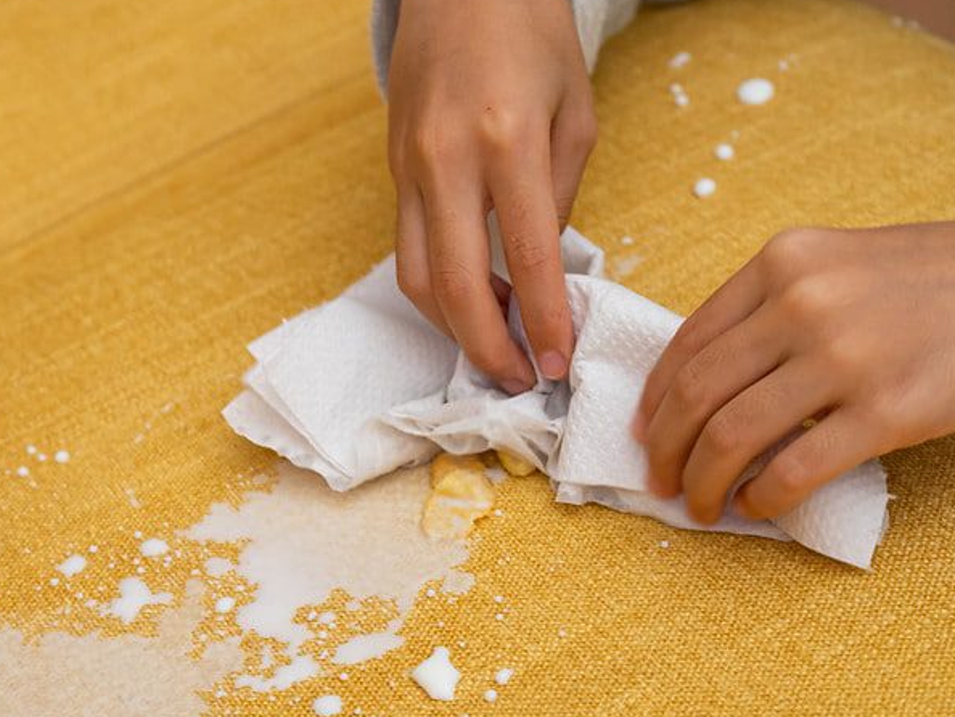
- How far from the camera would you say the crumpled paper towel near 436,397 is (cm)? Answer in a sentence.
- In this image, the depth of the crumpled paper towel near 436,397 is roughly 68.6 cm.
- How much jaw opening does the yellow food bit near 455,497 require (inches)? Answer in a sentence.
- From the image, the width of the yellow food bit near 455,497 is estimated at 0.8 in.
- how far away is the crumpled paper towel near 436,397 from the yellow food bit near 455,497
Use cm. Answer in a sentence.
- The Euclidean distance from the yellow food bit near 455,497 to the crumpled paper towel near 436,397 measures 3.7 cm.
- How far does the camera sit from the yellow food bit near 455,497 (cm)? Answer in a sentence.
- From the lens, the yellow food bit near 455,497 is about 66.8 cm away.
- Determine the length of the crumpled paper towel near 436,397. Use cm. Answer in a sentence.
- The longest visible dimension of the crumpled paper towel near 436,397 is 20.8 cm.
